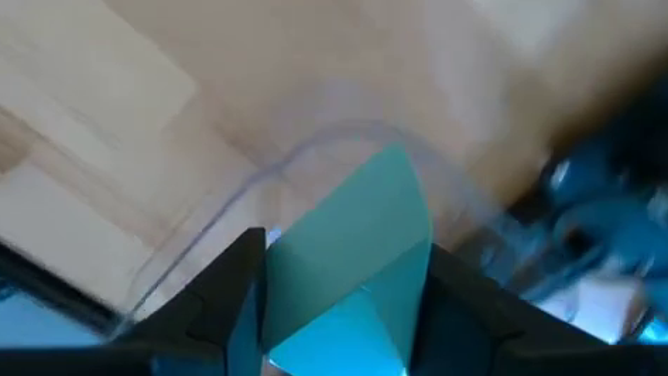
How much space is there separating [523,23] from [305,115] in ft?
0.46

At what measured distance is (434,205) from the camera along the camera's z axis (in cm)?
33.0

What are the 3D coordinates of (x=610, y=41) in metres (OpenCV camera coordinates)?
(0.166, -0.088, 0.286)

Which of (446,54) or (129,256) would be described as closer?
(446,54)

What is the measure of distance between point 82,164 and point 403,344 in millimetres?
275

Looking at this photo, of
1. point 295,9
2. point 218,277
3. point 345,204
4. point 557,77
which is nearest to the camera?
point 218,277

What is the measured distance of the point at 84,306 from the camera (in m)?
0.34

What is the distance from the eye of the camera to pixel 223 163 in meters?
0.30

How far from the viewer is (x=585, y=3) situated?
0.28 metres

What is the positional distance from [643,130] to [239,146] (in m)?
0.25

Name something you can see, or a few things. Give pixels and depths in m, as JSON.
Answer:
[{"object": "pale mint green block", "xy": [356, 267], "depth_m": 0.083}]

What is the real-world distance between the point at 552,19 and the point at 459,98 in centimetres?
6.8

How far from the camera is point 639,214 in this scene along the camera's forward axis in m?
0.30

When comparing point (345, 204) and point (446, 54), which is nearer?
point (345, 204)

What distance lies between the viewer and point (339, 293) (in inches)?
3.18

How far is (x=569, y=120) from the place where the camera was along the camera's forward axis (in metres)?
0.31

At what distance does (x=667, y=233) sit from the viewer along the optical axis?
31.4 cm

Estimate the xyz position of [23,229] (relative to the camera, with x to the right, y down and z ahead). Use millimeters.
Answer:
(-223, 30, 306)
